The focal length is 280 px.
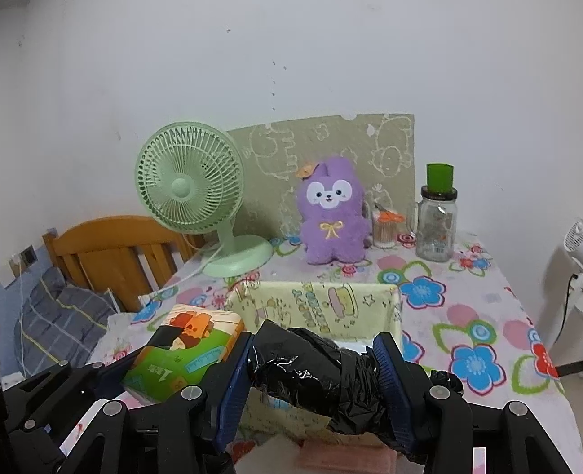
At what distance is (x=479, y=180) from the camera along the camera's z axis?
0.52 metres

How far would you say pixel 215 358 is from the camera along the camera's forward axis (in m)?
0.13

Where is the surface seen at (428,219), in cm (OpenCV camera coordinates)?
(25.3, -3.7, 47.1)

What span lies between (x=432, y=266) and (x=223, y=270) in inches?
16.65

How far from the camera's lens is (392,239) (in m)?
0.57

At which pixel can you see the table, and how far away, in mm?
(488, 316), 328 mm

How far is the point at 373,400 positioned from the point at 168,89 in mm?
769

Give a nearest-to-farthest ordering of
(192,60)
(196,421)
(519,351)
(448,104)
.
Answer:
(196,421) < (519,351) < (448,104) < (192,60)

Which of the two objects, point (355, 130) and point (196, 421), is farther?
point (355, 130)

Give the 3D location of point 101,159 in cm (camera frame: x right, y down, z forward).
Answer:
(-62.5, -27.0, 72.7)

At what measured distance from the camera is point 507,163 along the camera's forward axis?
0.48 m

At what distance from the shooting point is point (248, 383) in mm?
96

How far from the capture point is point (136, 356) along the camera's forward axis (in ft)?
0.44

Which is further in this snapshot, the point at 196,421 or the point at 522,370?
the point at 522,370

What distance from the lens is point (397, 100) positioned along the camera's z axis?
50.7 cm

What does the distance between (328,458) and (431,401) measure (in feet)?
0.66

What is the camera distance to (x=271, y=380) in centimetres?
9.7

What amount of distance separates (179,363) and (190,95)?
66.3 centimetres

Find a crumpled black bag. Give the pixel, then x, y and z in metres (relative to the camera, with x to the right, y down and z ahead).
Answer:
(317, 377), at (0.009, 0.052, 0.093)

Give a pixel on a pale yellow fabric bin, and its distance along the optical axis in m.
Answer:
(317, 307), 0.326 m
